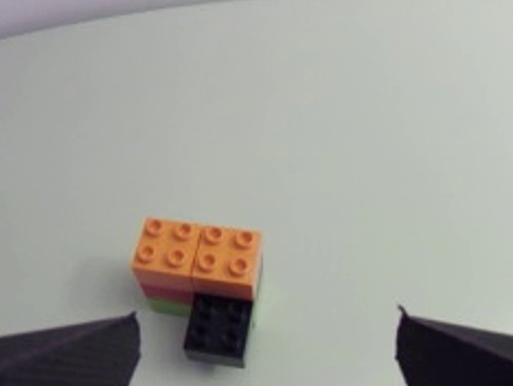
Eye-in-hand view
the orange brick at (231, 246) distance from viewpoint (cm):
25.3
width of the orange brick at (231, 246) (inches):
1.3
